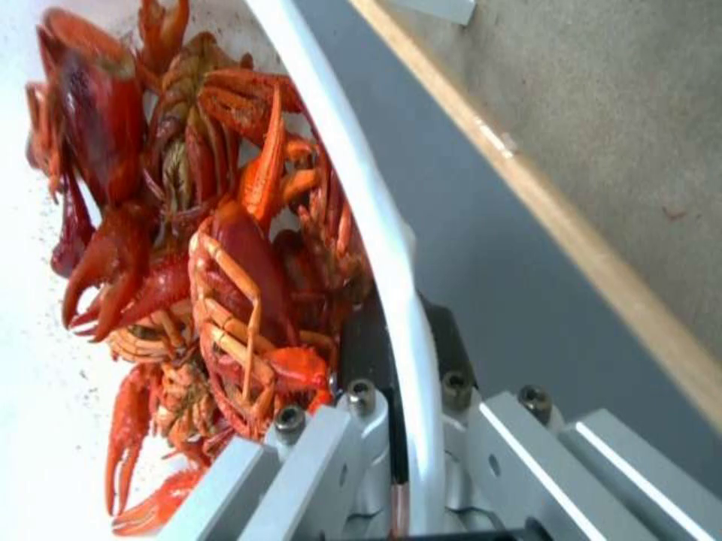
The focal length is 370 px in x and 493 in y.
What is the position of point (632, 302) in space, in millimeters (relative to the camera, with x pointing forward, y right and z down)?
(204, 152, 13)

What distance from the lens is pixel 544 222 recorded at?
23.1 cm

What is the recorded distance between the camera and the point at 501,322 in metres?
0.26

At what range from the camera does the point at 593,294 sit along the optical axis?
216mm

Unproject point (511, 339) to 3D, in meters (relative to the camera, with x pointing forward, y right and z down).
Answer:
(0.255, 0.104, 0.035)

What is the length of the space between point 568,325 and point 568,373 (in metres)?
0.02

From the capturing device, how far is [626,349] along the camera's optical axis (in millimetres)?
207

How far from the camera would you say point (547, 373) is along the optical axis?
0.784 ft

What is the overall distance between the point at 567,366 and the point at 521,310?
0.04 metres

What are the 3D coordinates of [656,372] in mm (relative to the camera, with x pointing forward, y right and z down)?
(198, 161, 41)

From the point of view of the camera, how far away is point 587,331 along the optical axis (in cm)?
22.0

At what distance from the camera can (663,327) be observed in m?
0.20

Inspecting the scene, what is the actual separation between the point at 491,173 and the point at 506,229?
0.103ft

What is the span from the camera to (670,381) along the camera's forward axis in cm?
19.6

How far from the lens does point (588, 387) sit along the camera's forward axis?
0.730 ft
